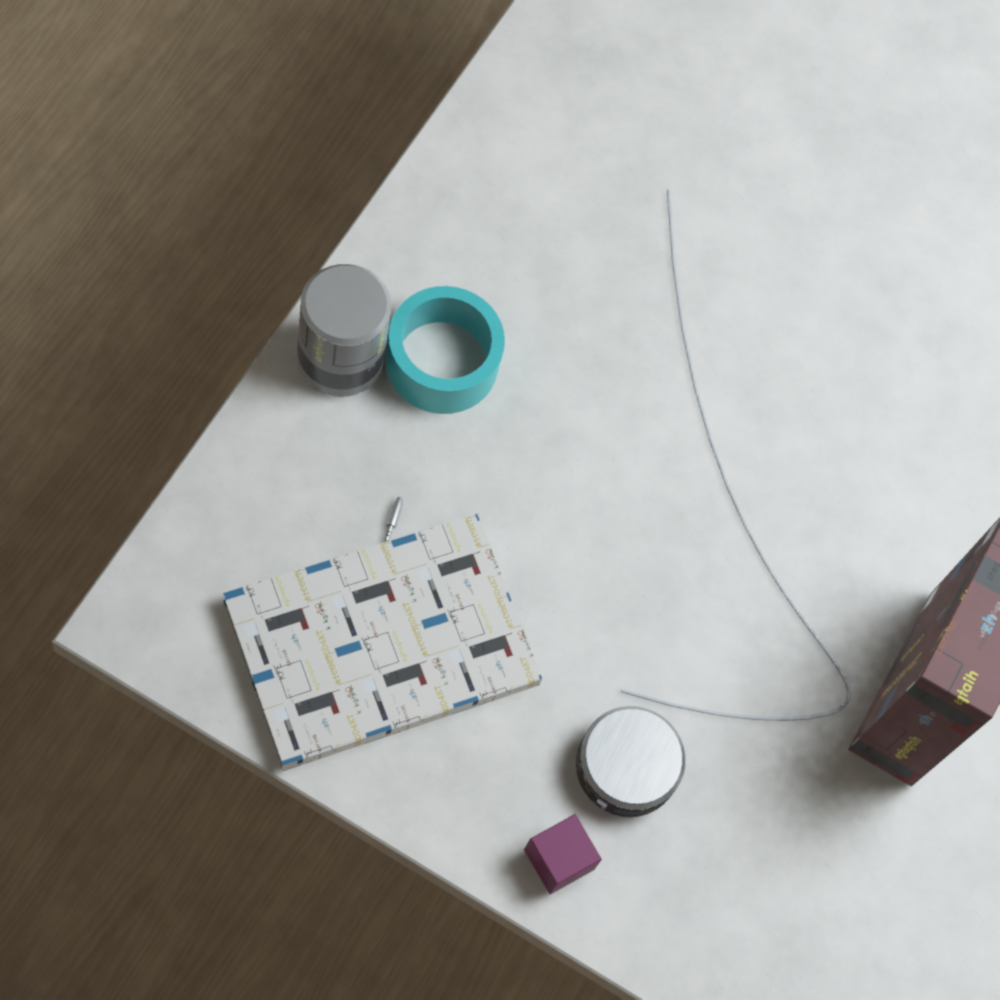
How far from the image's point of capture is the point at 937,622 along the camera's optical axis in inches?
66.88

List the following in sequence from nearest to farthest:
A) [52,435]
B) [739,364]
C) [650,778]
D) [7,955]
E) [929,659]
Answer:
[929,659]
[650,778]
[739,364]
[7,955]
[52,435]

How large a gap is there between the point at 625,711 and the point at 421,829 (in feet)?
0.62

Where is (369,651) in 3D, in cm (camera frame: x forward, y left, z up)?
(176.4, 10.5, -12.2)

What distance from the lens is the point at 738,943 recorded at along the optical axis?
1731 millimetres

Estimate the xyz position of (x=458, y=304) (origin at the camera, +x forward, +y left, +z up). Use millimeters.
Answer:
(1866, 35, 167)

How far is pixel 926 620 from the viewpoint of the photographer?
1.78 metres

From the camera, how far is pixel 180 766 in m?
2.47

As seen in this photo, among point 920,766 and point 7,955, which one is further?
point 7,955

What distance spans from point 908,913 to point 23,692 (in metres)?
1.14

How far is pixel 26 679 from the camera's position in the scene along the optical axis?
8.152ft

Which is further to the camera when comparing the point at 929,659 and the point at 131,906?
the point at 131,906

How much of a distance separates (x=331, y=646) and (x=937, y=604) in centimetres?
49.0

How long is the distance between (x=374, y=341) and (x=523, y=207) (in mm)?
251

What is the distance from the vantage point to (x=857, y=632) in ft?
6.04

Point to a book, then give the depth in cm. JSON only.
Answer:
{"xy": [380, 641], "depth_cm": 176.8}

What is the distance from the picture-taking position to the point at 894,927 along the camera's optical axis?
1750 millimetres

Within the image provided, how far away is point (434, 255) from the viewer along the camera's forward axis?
1.93 meters
